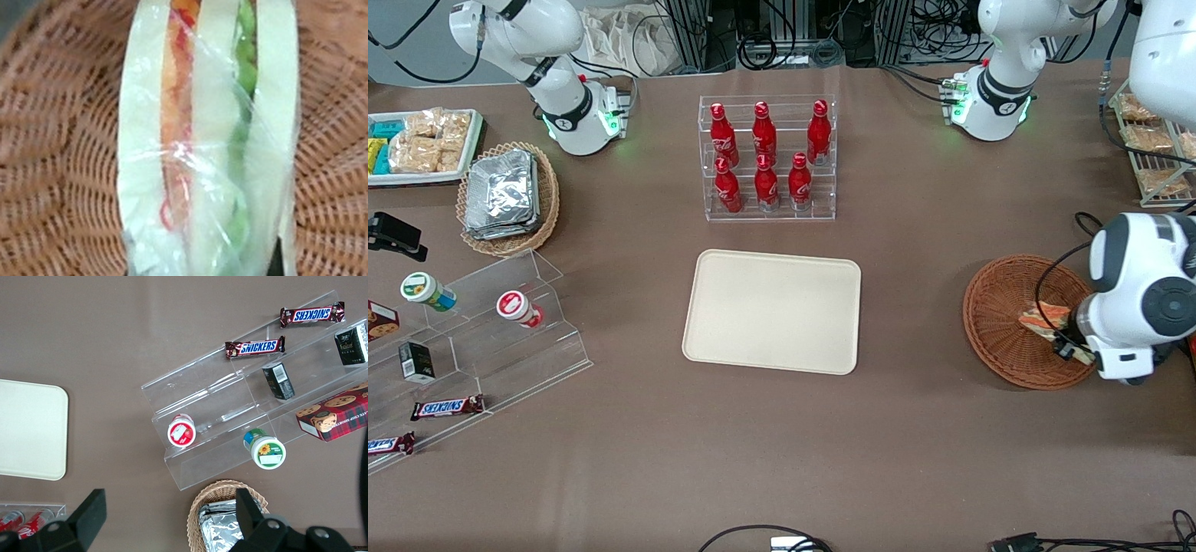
Is the sandwich seen at <210, 178> out past 20 cm from the camera? No.
What's the distance from my viewpoint to the spot at <175, 192>? 13.1 cm.
Estimate the camera's range to the spot at <154, 88>. 13.7 cm.
